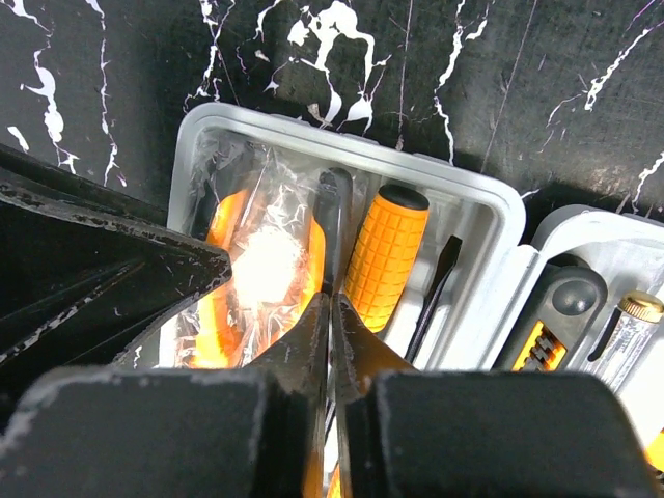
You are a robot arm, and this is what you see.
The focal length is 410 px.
**Question:** What's the extra depth of pixel (429, 331) beyond pixel (360, 140)?
**Answer:** about 0.027m

**Question:** depth of pixel (568, 362)
**Answer:** about 0.152m

**Question:** Tell me how far it is between pixel (568, 362) and pixel (360, 140).
**Answer:** about 0.113m

**Question:** Tell me the distance from the viewpoint to pixel (521, 129).
**Answer:** about 0.144m

**Question:** If I'm looking through this camera, how far away is pixel (541, 157)?
**Answer:** about 0.146m

